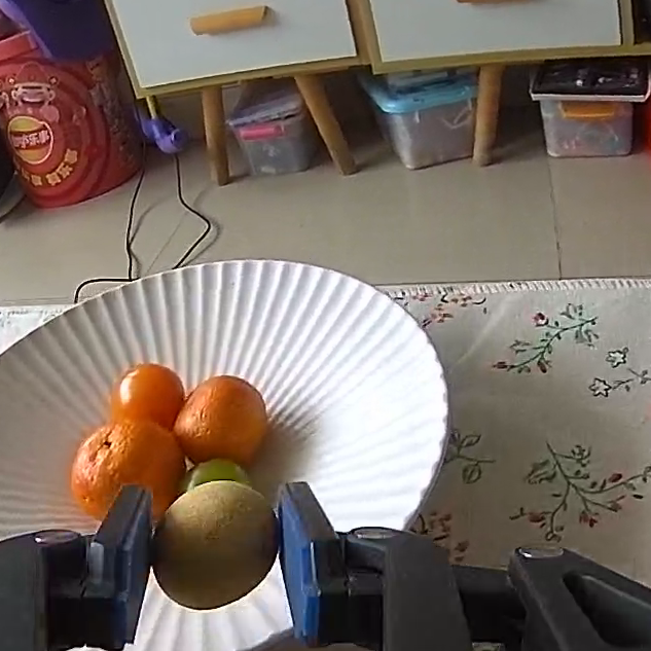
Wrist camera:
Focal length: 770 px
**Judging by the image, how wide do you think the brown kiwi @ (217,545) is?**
Approximately 2.2 cm.

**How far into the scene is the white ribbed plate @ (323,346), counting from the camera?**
Its depth is about 30.8 cm.

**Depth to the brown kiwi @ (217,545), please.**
Estimated at 13.1 cm.

